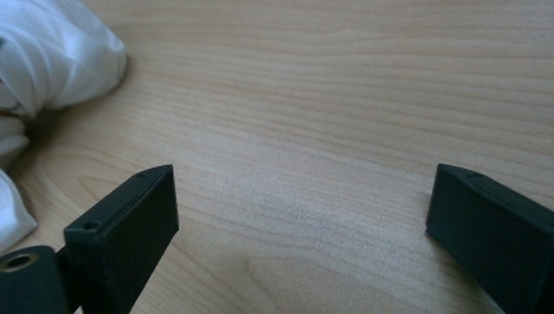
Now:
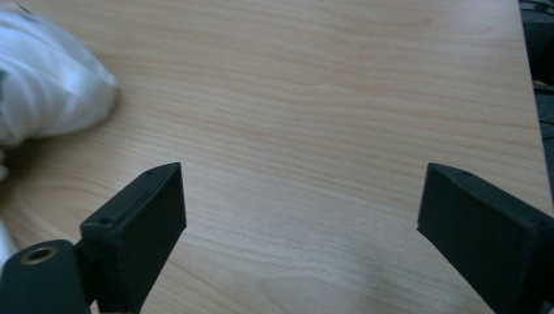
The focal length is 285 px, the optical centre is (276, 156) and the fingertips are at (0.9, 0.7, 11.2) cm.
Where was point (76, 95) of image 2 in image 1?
[77, 62]
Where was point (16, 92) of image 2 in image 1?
[13, 58]
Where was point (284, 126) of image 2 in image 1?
[292, 82]
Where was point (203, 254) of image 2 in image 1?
[189, 225]
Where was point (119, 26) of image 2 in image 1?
out of view
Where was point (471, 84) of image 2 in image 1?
out of view
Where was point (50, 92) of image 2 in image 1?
[49, 58]
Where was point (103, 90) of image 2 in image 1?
[105, 56]
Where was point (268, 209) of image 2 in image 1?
[263, 177]
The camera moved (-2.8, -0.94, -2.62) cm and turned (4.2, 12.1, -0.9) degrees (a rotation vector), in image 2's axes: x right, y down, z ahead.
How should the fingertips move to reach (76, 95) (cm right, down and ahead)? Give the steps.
In image 1: (77, 62)
Lens distortion: small
Corrected for the turn = (77, 62) rotated by (-4.2, -12.1, 0.9) degrees = (-21, 64)
Parallax in x = -21 - 76 = -97 px
Pixels from centre = -21 - 276 = -297 px
Depth = (focal length * move right - pixels from centre * move ahead) / parallax = (285 * (-2.8) - (-297) * (-2.62)) / (-97) = (-798 - 778.14) / (-97) = -1576.14 / (-97) = 16.2 cm
Right of the camera = (x - centre x) * depth / focal length = (76 - 276) * 16.2 / 285 = -11.4 cm
Down from the camera = (y - centre y) * depth / focal length = (95 - 156) * 16.2 / 285 = -3.5 cm
From the fingertips = (right, down, depth) - fingertips = (-11.4, -3.5, 16.2) - (0.9, 0.7, 11.2) = (-12.3, -4.2, 5.0) cm
Would closing now pinch that exact spot? no
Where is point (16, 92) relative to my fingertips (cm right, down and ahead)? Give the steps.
In image 1: (13, 58)
Lens distortion: small
Corrected for the turn = (13, 58) rotated by (-4.2, -12.1, 0.9) degrees = (-115, 53)
Parallax in x = -115 - 16 = -131 px
Pixels from centre = -115 - 276 = -391 px
Depth = (focal length * move right - pixels from centre * move ahead) / parallax = (285 * (-2.8) - (-391) * (-2.62)) / (-131) = (-798 - 1024.42) / (-131) = -1822.42 / (-131) = 13.9 cm
Right of the camera = (x - centre x) * depth / focal length = (16 - 276) * 13.9 / 285 = -12.7 cm
Down from the camera = (y - centre y) * depth / focal length = (92 - 156) * 13.9 / 285 = -3.1 cm
From the fingertips = (right, down, depth) - fingertips = (-12.7, -3.1, 13.9) - (0.9, 0.7, 11.2) = (-13.6, -3.8, 2.7) cm
Would closing now pinch that exact spot? no
